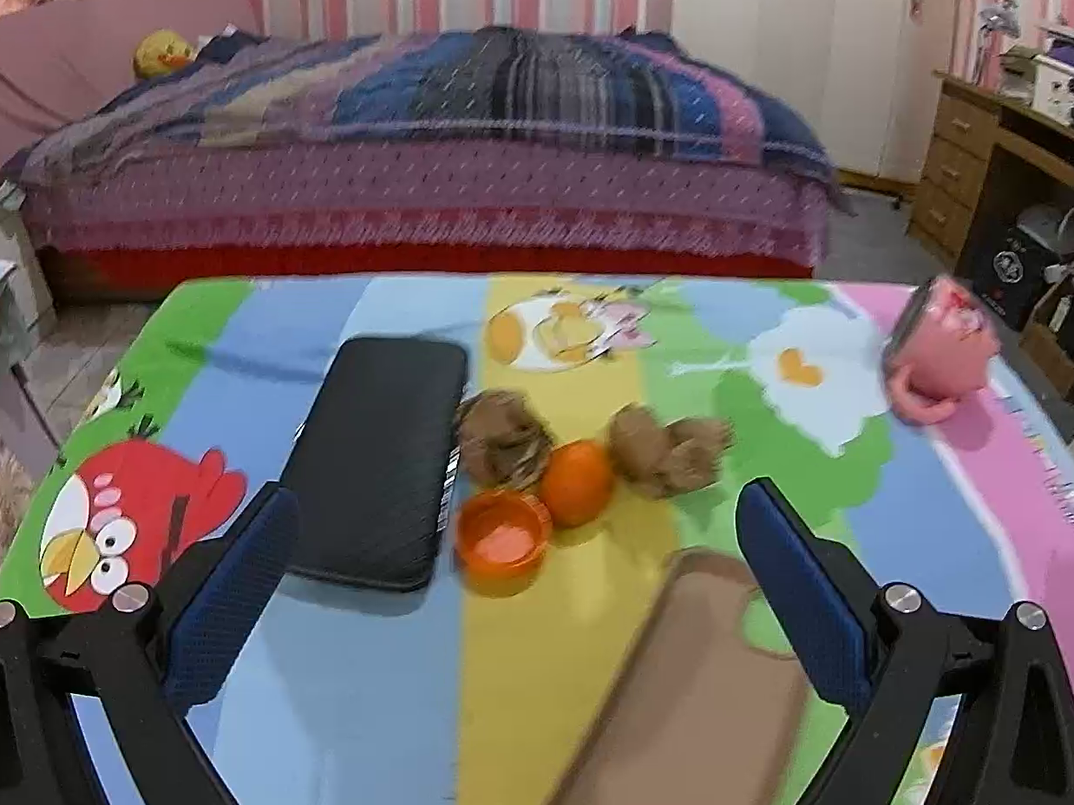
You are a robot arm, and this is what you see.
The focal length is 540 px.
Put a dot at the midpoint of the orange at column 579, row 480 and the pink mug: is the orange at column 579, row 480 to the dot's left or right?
left
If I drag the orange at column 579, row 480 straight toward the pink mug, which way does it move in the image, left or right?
right
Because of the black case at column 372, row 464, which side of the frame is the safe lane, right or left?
right
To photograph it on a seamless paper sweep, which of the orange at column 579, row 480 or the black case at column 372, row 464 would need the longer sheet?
the black case
